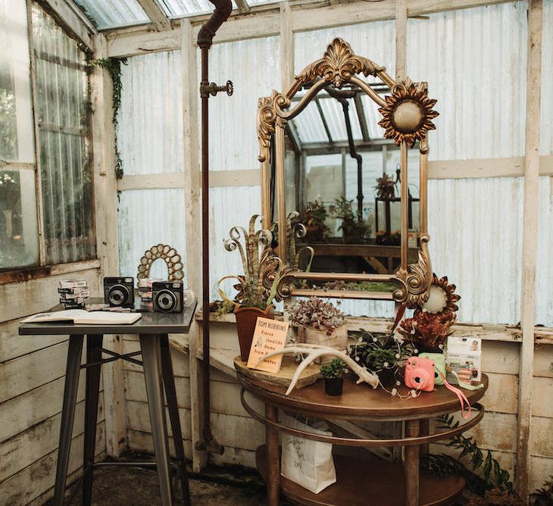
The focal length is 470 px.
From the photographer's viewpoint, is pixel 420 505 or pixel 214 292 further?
pixel 214 292

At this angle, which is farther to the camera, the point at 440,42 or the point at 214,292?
the point at 214,292

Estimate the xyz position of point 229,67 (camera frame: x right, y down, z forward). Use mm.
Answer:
(-255, -999, 2520)

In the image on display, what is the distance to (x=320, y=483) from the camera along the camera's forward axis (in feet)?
6.03

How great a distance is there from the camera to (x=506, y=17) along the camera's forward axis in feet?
6.82

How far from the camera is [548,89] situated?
80.4 inches

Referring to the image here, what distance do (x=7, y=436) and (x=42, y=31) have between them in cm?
199

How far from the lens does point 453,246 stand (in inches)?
86.8

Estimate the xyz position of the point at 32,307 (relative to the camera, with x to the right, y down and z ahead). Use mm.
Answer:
(-1200, 271, 2301)

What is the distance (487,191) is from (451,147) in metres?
0.26

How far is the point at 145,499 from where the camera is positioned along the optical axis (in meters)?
2.46

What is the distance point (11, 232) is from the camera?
2.21 m

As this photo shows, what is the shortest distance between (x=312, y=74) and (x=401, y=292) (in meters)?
1.09

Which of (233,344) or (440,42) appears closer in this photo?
(440,42)

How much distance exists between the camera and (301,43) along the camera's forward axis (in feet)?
7.79

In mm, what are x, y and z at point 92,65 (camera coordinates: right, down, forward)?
(-1060, -1082, 2695)

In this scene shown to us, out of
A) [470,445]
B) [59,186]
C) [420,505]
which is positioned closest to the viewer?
[420,505]

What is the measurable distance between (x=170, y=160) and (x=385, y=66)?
1.27 m

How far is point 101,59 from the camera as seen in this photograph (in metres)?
2.68

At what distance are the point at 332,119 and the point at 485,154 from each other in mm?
722

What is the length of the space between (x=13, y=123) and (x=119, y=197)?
73 cm

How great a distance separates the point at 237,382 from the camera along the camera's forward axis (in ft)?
8.62

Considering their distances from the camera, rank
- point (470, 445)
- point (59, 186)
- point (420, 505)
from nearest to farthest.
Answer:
point (420, 505) → point (470, 445) → point (59, 186)
